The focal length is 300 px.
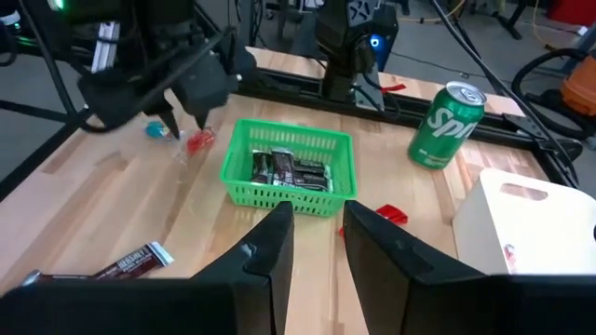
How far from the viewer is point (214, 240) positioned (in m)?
0.333

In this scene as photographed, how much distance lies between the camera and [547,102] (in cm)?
234.5

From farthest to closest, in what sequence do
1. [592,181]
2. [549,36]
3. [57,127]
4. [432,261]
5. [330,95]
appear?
[549,36] > [592,181] > [330,95] > [57,127] > [432,261]

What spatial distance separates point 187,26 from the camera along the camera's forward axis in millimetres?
291

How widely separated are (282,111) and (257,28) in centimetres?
120.3

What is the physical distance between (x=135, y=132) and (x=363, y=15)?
36.6 cm

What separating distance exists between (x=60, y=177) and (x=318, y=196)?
309 millimetres

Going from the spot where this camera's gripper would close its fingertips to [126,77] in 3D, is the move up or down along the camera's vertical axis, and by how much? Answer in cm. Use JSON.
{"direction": "up", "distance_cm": 10.0}

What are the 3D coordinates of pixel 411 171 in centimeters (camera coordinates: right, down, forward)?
(17.3, 1.0, 45.4)

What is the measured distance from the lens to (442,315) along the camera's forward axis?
5.0cm

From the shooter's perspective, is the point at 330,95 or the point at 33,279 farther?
the point at 330,95

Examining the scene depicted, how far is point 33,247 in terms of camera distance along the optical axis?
300 mm

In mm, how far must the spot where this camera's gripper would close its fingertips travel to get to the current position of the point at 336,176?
301

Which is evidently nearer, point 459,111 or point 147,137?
point 459,111

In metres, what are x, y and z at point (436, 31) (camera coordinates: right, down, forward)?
(1.489, -1.416, 3.190)

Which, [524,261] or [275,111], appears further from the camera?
[275,111]

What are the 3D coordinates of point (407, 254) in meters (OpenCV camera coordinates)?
(0.025, 0.020, 0.067)

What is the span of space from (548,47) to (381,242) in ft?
14.421

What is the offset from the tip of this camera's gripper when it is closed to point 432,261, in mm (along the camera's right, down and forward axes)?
(19, 2, -44)

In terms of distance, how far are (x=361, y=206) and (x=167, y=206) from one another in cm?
31.0

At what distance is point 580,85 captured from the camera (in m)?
2.186

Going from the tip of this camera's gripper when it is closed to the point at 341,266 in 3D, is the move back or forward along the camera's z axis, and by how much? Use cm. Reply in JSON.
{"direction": "forward", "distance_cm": 22.3}

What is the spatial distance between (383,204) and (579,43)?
139.55 inches

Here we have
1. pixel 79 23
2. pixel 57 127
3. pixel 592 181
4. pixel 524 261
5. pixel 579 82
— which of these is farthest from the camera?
pixel 579 82

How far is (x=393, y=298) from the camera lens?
6.8cm

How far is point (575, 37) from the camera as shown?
11.583ft

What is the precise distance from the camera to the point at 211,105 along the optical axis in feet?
0.976
